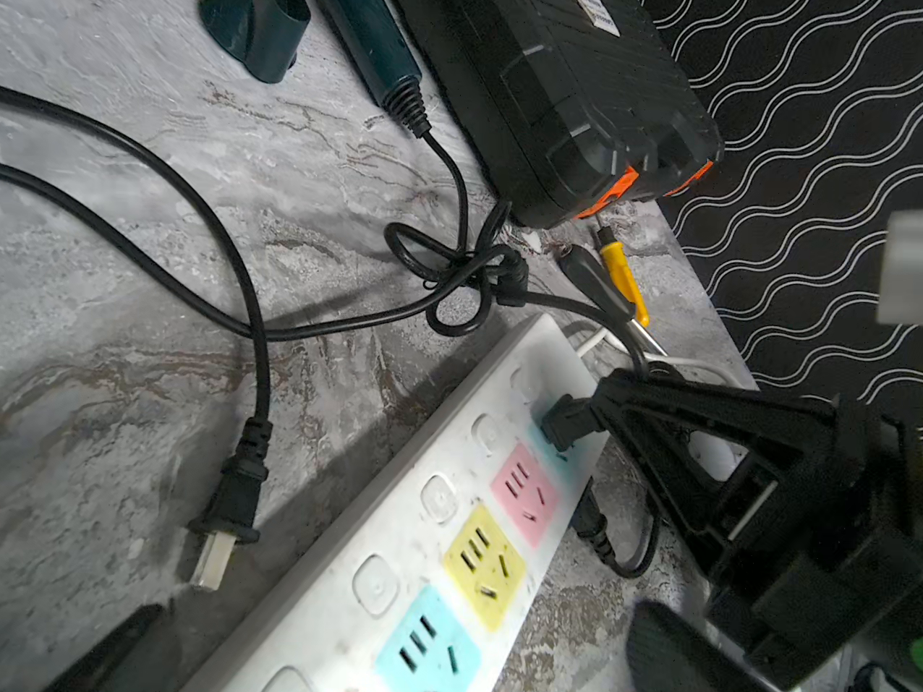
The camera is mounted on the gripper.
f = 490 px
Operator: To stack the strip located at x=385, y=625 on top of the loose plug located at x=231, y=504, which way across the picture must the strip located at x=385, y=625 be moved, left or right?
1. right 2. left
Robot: 2.
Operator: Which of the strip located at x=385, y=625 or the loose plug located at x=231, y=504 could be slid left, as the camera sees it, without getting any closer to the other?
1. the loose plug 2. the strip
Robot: 1.
